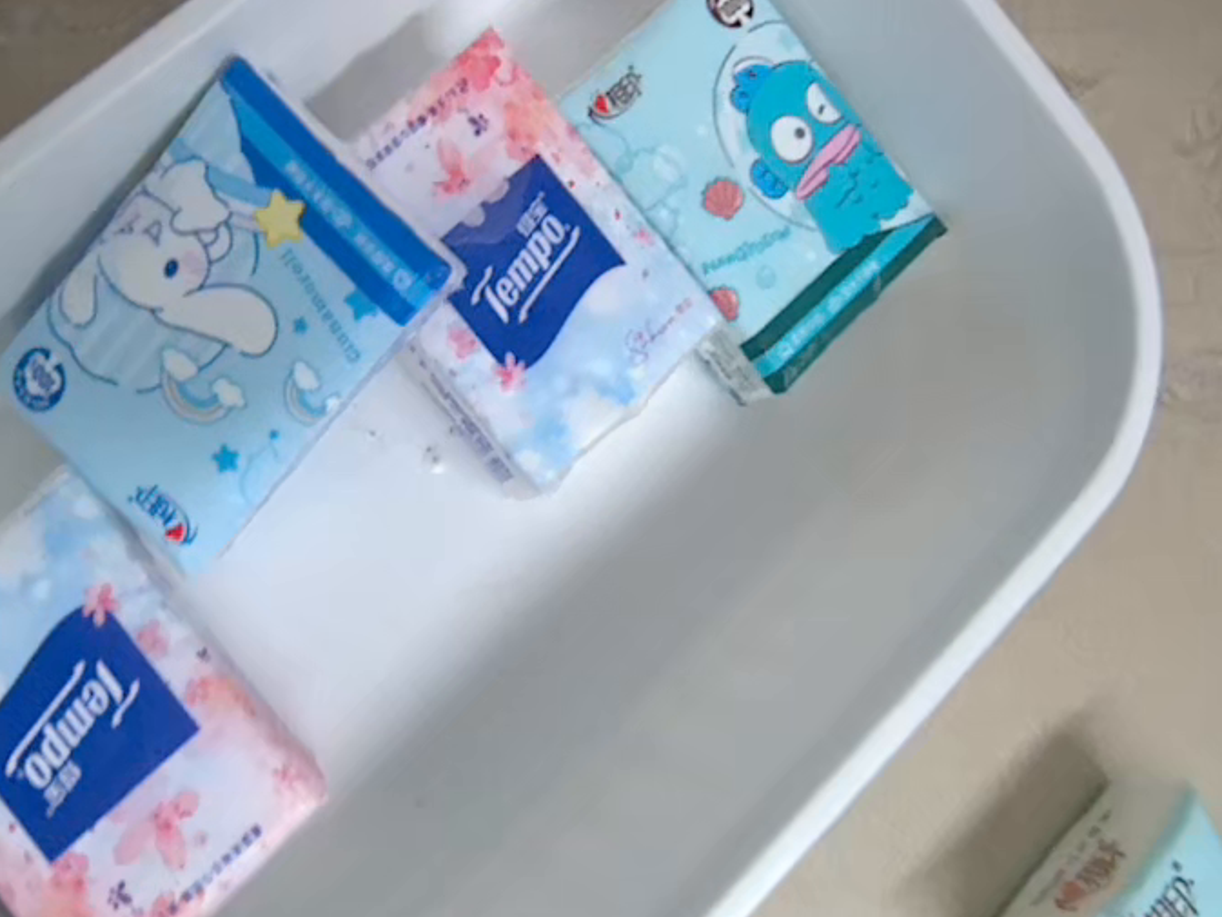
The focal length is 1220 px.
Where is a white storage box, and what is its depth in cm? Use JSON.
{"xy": [592, 689], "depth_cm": 25.6}
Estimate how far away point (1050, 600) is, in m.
0.283
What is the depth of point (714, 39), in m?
0.255
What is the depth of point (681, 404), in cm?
27.0
